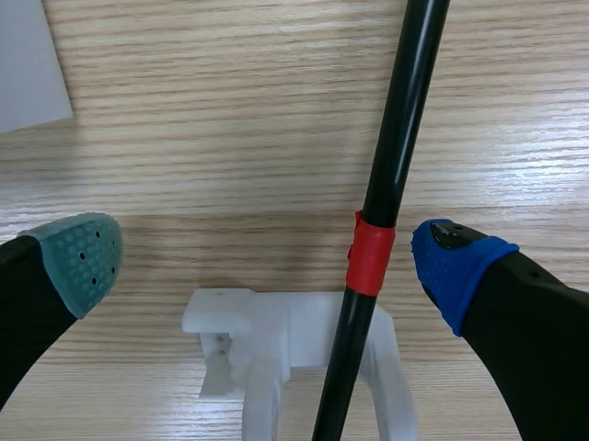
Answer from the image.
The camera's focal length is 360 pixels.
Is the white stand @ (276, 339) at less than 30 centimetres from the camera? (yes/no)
Yes.
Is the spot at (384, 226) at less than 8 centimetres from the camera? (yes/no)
No.
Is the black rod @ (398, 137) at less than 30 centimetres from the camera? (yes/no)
Yes.
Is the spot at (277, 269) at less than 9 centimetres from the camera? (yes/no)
No.
